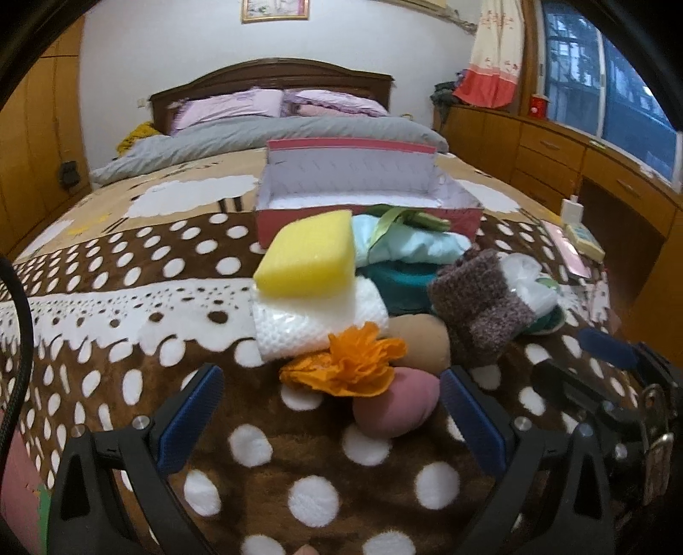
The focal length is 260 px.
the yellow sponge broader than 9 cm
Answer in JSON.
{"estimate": false}
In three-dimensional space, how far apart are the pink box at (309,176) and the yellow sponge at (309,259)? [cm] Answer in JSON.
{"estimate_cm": 29.4}
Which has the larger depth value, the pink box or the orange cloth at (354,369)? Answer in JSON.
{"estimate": "pink box"}
